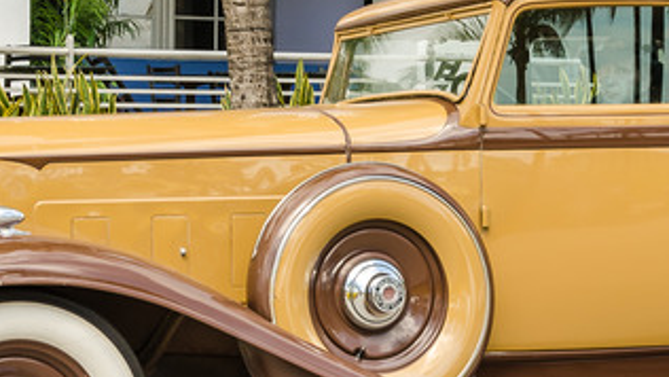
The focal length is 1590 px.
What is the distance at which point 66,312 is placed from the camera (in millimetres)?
4728

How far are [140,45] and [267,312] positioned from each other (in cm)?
945

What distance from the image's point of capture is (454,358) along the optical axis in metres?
5.20

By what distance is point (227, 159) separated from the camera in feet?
17.3

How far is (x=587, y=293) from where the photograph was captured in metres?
5.50

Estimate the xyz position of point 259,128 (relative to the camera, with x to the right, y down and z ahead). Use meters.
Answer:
(-0.26, -0.21, 5.42)

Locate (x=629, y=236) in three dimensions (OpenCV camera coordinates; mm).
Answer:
(1031, 166, 5524)

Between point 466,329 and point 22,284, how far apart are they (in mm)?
1471

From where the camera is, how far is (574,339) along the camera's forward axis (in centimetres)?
552

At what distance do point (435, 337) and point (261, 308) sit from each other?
59cm

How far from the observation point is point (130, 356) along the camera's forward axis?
15.8ft

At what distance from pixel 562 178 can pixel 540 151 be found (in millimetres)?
121

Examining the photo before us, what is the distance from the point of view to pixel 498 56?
216 inches

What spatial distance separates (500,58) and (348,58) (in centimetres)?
118

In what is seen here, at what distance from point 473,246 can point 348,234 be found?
0.42 meters

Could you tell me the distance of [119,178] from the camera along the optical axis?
5.21 m

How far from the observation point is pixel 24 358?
186 inches

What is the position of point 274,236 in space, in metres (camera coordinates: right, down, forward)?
(-0.19, 0.15, 5.12)
